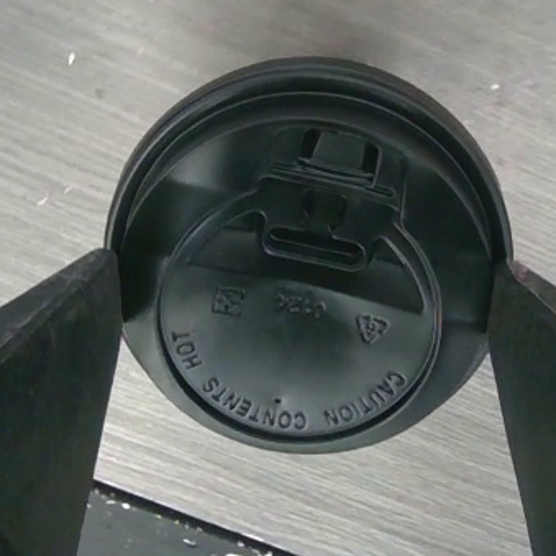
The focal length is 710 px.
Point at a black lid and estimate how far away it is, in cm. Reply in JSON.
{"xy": [310, 236], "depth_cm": 14.1}
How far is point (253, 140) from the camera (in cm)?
13.7
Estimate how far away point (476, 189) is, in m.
0.143
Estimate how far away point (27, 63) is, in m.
0.250
